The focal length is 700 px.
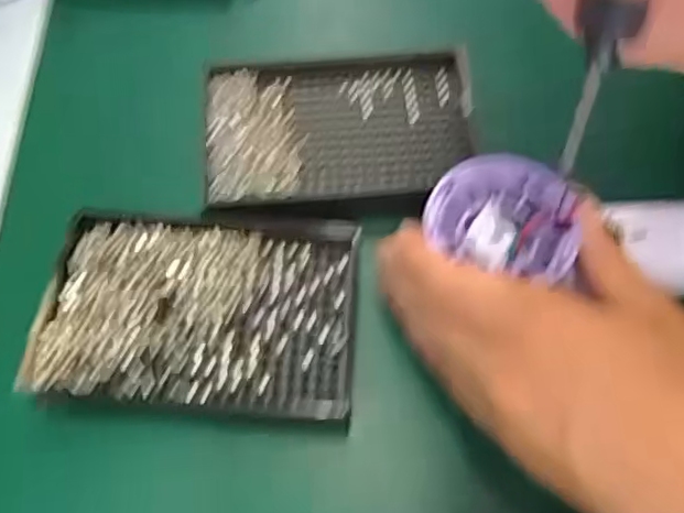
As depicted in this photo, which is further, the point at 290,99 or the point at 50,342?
the point at 290,99

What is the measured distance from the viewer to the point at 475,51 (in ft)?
1.501

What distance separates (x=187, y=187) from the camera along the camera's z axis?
50.3 cm

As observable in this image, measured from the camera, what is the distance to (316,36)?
44.6cm

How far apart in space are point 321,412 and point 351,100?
17.4cm

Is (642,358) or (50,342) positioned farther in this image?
(50,342)

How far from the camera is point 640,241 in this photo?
0.302m

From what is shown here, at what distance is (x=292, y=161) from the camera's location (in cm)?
35.4

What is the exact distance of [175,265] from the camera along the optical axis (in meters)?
0.322

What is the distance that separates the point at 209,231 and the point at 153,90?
17.9 cm

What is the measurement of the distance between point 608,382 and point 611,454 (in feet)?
0.077

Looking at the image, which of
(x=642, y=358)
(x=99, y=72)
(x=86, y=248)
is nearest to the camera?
(x=642, y=358)

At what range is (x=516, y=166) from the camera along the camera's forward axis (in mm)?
301

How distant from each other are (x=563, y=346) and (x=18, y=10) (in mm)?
373

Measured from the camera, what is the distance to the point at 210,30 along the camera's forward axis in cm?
44.0

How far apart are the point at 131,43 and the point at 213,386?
0.822 ft

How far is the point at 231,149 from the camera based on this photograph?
0.350 m

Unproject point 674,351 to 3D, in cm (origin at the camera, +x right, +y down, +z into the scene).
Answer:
(11.4, 3.3, 23.8)

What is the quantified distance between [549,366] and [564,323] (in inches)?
0.64

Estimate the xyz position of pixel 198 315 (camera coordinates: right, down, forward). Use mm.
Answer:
(-64, 26, 312)

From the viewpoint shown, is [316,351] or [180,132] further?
[180,132]

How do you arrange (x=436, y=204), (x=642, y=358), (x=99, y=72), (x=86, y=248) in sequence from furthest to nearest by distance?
(x=99, y=72) → (x=86, y=248) → (x=436, y=204) → (x=642, y=358)

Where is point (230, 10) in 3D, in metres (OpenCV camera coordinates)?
(-0.069, -0.153, 0.434)
